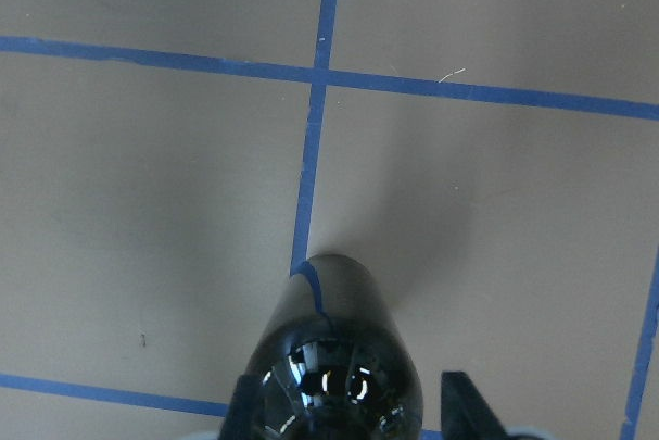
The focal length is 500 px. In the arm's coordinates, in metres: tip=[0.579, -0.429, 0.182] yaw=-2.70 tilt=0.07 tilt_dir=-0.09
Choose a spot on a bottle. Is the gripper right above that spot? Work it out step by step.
Bottle: at (329, 354)
Where the gripper would land: (351, 369)
Gap right in the picture ~ -0.009 m
Gap up in the picture ~ 0.004 m
Picture right, in the arm's axes = (cos(yaw), sin(yaw)) = (cos(-2.70), sin(-2.70)) = (-0.904, -0.427)
Picture up, in the arm's axes = (-sin(yaw), cos(yaw)) = (0.427, -0.904)
Move = gap right * picture right + gap up * picture up = -0.009 * (-0.904, -0.427) + 0.004 * (0.427, -0.904) = (0.010, 0.000) m
New position = tip + move = (0.579, -0.429) + (0.010, 0.000) = (0.589, -0.429) m
Distance to move = sqrt(0.010**2 + 0.000**2) = 0.010 m
Lined up (within 0.02 m)? 0.010 < 0.02, so yes
